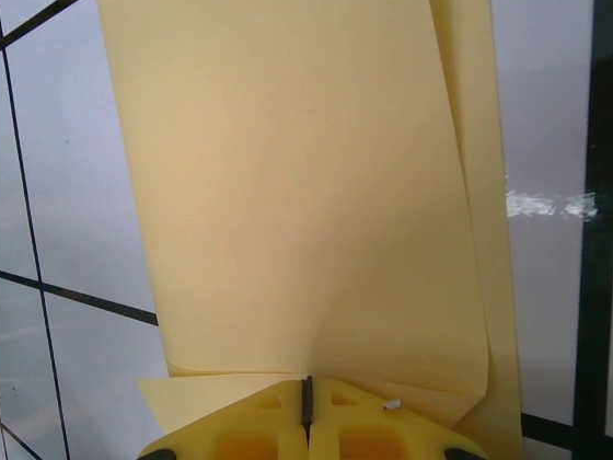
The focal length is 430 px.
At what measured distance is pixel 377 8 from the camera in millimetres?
74

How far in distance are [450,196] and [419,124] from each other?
1.3 centimetres

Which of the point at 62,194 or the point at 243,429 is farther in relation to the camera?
the point at 62,194

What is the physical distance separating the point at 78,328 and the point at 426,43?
0.161 m

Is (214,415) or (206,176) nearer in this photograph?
(214,415)

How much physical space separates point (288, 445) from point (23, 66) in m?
0.172

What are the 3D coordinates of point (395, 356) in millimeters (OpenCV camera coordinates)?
(17, 24, 80)

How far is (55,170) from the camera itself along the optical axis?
159mm

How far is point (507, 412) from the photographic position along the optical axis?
70 millimetres

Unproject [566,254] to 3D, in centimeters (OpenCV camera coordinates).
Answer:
(3.7, 0.4, 6.2)

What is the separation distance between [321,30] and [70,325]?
0.153 metres

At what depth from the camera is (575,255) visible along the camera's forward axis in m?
0.061

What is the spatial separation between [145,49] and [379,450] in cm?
10.9

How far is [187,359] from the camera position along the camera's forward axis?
122 mm

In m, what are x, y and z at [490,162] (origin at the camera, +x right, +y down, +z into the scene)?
(0.028, -0.010, 0.066)

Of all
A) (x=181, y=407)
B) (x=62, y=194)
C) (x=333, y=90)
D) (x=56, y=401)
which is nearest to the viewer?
(x=333, y=90)

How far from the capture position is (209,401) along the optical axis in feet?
0.390

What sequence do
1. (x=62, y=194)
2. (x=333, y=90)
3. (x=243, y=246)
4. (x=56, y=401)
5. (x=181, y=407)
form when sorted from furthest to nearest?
(x=56, y=401) > (x=62, y=194) > (x=181, y=407) > (x=243, y=246) > (x=333, y=90)

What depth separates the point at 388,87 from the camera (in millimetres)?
75

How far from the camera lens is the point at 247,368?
0.107 m

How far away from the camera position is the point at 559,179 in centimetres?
6.1

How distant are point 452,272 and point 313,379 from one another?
3.7 cm

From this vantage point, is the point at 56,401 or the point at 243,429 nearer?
the point at 243,429
